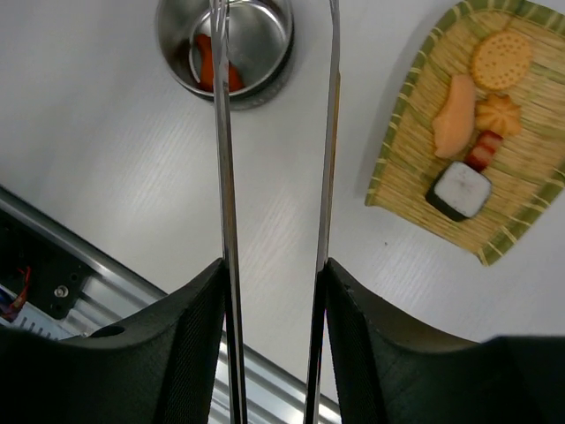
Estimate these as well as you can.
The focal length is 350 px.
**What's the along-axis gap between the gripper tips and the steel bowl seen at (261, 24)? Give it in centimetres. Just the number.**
27.6

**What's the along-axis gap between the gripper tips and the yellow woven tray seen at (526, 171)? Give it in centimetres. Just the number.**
14.6

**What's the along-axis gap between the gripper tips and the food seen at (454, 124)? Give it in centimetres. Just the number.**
18.1

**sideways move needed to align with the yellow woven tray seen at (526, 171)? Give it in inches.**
right 8.8

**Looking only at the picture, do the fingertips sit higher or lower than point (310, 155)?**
Lower

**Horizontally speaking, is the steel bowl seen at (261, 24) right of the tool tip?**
Nope

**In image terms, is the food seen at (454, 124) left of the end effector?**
Nope

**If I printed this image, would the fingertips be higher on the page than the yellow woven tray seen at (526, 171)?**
Nope

